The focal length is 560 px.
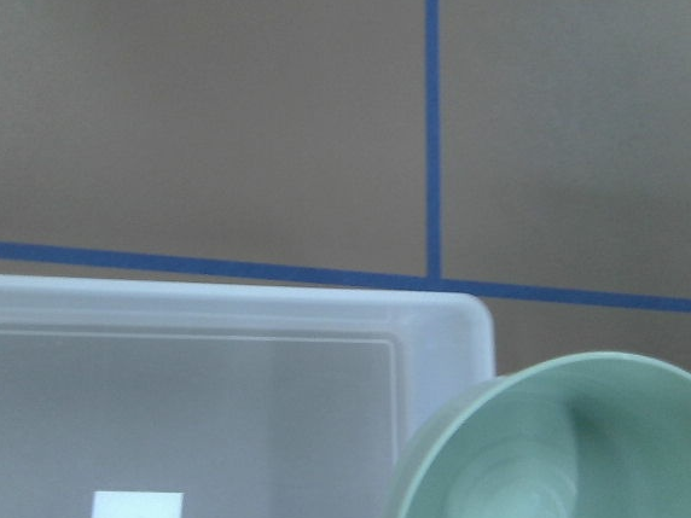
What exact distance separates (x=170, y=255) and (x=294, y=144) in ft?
0.345

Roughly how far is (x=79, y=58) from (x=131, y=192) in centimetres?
9.0

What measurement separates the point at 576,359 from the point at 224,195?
0.231 metres

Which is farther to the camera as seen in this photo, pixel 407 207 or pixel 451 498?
pixel 407 207

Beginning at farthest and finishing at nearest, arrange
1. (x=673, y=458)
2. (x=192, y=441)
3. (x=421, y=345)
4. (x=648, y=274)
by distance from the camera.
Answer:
(x=648, y=274) > (x=421, y=345) > (x=192, y=441) > (x=673, y=458)

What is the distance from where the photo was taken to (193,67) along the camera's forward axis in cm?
35.8

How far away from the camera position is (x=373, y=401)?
339mm

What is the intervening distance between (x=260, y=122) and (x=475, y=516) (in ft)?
0.847

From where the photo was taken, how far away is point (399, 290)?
355mm

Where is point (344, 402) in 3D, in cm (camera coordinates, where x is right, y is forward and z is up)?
(0.0, 33.5, -8.6)

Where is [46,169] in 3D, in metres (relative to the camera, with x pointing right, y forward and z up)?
(-0.173, 0.325, 0.052)

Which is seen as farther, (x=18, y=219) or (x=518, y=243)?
(x=518, y=243)

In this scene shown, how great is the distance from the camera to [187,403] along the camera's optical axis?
12.40 inches

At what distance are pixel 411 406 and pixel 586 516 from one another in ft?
0.435

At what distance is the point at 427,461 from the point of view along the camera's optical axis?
6.61 inches

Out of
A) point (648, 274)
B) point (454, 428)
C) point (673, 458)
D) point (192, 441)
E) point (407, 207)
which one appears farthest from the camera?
point (648, 274)

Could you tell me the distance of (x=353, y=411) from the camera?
33.5cm

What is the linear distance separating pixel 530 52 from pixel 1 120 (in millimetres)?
358

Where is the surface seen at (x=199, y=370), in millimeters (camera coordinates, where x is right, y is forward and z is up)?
(-83, 320, -64)

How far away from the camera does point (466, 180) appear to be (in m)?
0.386

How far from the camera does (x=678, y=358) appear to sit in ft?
1.295

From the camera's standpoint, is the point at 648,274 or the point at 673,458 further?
the point at 648,274

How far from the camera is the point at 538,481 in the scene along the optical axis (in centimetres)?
22.3
